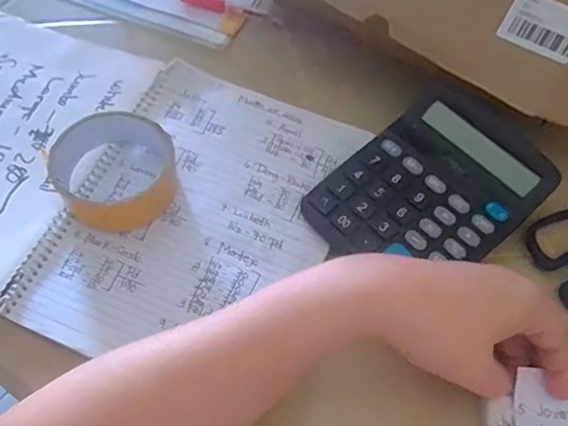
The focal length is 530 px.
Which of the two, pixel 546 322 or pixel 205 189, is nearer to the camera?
pixel 546 322

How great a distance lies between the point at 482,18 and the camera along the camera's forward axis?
0.40m

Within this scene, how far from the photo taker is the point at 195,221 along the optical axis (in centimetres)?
38.3

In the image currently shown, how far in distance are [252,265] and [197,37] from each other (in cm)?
23.3

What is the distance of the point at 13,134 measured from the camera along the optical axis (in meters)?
0.44

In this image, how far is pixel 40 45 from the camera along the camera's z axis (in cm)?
48.3

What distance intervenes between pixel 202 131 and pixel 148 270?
0.414ft

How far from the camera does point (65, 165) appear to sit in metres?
0.39

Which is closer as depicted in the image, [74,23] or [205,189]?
[205,189]

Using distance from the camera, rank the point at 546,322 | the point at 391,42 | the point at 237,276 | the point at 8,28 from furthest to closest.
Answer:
the point at 8,28 > the point at 391,42 > the point at 237,276 > the point at 546,322

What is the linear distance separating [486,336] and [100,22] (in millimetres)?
425

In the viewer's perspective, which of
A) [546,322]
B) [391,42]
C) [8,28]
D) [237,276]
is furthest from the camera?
[8,28]

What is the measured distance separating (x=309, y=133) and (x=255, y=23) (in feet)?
0.44

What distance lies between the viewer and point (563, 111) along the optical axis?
38.7 cm

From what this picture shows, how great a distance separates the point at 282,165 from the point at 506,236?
16.8cm

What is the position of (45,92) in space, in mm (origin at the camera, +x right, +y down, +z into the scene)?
(-199, -95, 458)

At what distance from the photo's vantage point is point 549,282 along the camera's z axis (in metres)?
0.37

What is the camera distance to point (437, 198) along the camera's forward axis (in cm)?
38.3

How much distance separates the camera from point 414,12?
412mm

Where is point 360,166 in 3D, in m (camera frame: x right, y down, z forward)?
(0.054, -0.030, 0.400)

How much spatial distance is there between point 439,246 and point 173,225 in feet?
0.61

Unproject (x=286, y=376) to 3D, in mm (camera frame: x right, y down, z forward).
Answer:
(1, 90, 280)

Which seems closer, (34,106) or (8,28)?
(34,106)
